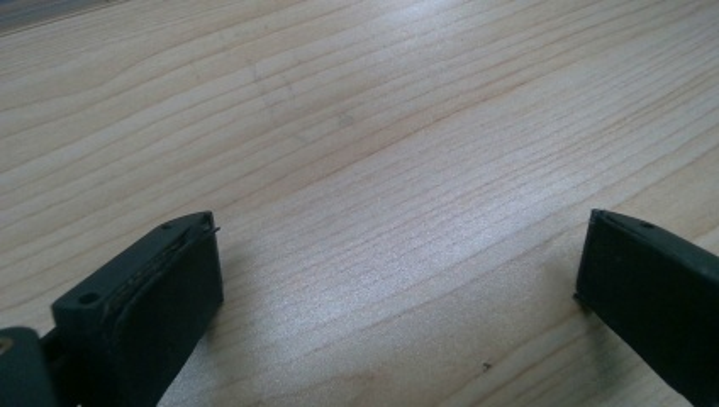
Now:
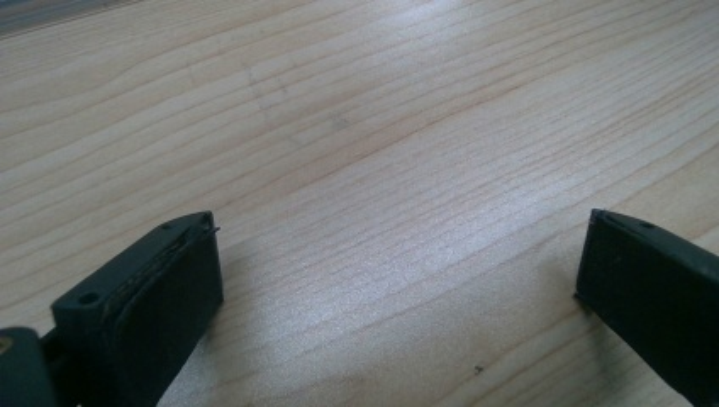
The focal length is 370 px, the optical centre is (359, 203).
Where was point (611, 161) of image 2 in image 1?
[618, 158]
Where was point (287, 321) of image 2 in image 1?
[296, 319]
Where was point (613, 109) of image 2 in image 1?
[619, 105]
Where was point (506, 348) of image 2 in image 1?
[514, 345]
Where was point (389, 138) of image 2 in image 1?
[395, 135]
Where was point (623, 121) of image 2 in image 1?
[630, 117]
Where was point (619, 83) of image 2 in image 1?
[626, 79]
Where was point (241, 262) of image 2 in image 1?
[249, 260]
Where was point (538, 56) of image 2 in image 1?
[544, 52]
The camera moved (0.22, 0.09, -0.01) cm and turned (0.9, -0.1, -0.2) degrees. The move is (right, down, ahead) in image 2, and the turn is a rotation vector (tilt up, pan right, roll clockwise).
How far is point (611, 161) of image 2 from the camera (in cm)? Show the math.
Same point in image 1: (618, 158)
Lens distortion: small
Corrected for the turn = (618, 158) rotated by (-0.9, 0.1, 0.2) degrees = (619, 165)
Shift in x = 619 - 611 = 8 px, too small to triangulate
Depth ≈ 11.4 cm
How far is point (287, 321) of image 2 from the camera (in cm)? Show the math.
Same point in image 1: (296, 319)
Lens distortion: small
Corrected for the turn = (296, 319) rotated by (-0.9, 0.1, 0.2) degrees = (296, 325)
Shift in x = 296 - 287 = 9 px, too small to triangulate
Depth ≈ 9.5 cm
